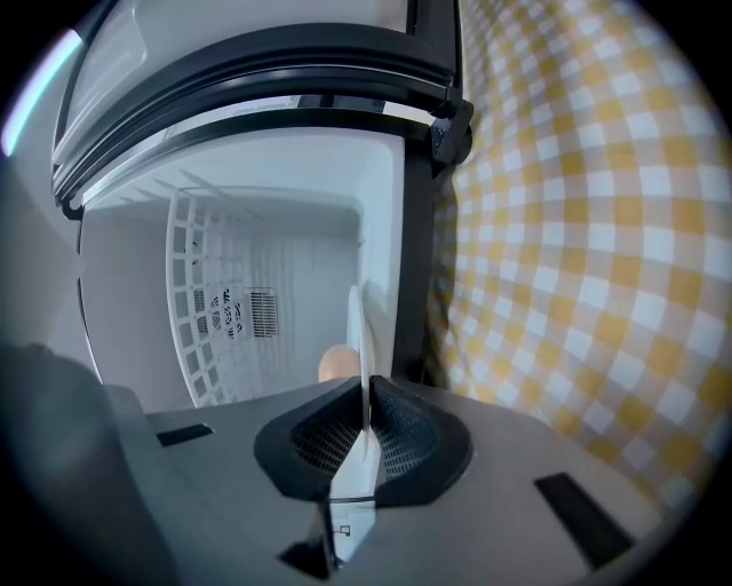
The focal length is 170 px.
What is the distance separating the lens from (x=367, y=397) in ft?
0.327

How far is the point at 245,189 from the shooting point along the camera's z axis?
14.5 cm

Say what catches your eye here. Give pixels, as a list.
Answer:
- egg (335, 364)
- plate (356, 332)

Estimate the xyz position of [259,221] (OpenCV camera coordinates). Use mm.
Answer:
(-186, -124, 258)

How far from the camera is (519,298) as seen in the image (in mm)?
67

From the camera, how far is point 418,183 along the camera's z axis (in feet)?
0.338

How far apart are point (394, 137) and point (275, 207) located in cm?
18.2

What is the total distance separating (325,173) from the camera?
135mm

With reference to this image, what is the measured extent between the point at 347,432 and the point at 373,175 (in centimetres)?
18.6

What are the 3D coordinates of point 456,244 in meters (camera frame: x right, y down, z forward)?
(0.067, -0.037, 0.118)

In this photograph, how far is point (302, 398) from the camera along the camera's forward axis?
74 mm

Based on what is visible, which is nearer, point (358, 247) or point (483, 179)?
point (483, 179)

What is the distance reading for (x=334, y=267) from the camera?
0.305 metres

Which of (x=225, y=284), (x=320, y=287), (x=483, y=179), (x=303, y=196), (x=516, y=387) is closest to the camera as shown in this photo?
(x=516, y=387)

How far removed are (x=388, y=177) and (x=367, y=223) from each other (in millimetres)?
73

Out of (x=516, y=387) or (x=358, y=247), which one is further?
(x=358, y=247)

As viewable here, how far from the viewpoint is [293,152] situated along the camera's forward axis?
10.3 centimetres

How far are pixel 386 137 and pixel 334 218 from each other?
6.83 inches
